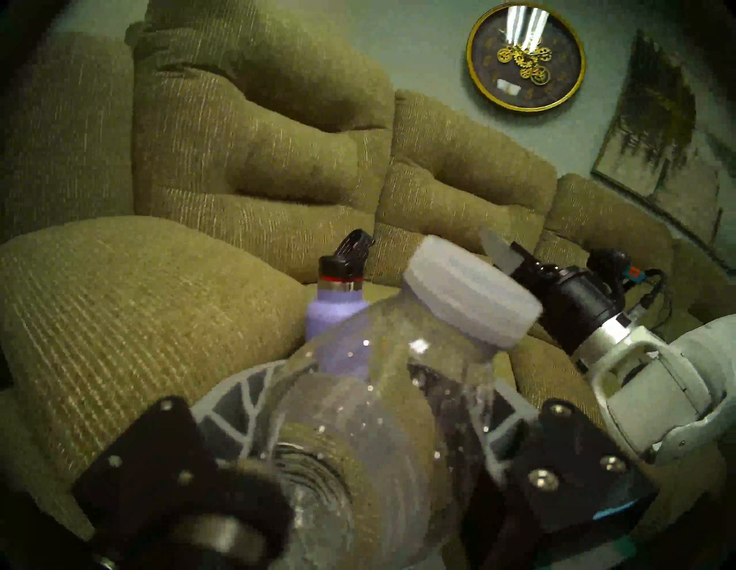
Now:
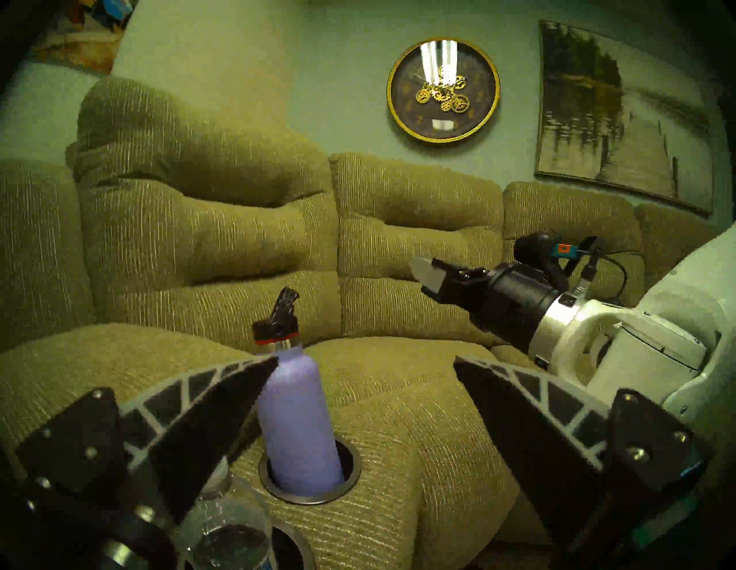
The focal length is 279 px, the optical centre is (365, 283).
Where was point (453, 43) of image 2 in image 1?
[544, 13]
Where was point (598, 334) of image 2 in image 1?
[632, 356]
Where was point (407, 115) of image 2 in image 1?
[483, 69]
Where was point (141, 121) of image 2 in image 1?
[221, 9]
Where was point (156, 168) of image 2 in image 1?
[226, 63]
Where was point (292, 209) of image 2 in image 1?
[348, 139]
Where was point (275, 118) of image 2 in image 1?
[343, 35]
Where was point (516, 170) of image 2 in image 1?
[575, 162]
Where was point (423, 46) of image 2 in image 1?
[513, 7]
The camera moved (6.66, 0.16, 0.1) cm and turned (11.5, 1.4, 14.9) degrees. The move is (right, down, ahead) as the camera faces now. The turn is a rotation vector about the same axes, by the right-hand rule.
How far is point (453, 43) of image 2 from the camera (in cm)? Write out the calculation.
In image 1: (544, 13)
Lens distortion: too large to triangulate
Depth ~ 129.2 cm
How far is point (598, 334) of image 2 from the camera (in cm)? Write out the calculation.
In image 1: (632, 356)
Lens distortion: too large to triangulate
Depth ~ 22.0 cm
